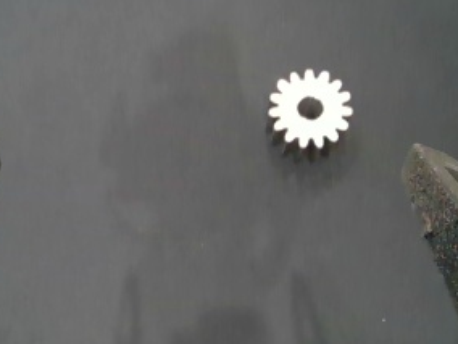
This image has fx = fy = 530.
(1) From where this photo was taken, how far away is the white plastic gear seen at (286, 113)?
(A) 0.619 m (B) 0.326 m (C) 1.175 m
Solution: B
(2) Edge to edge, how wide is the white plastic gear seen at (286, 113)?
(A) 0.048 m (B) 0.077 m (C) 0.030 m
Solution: A
